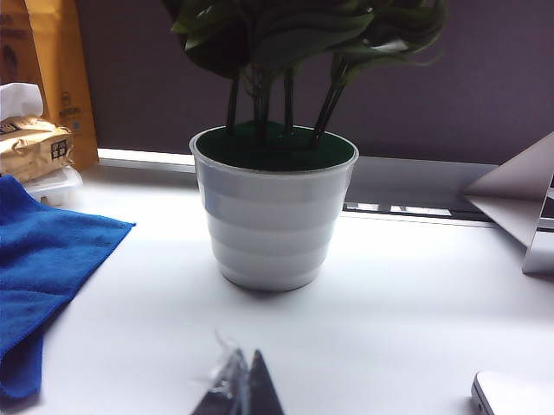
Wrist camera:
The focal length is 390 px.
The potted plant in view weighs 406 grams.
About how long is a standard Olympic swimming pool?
50 metres
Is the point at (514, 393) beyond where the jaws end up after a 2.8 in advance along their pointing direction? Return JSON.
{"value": true}
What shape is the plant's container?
It is round and tapers to a narrower base.
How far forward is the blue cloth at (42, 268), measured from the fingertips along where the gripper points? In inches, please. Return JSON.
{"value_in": 9.6}
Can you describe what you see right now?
I see a white surface with a leafy plant in a pale pot, a blue cloth and some brown packaging on the left, and a silvery angled object on the right.
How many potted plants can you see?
Just one
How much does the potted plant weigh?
The potted plant weighs 406 grams.
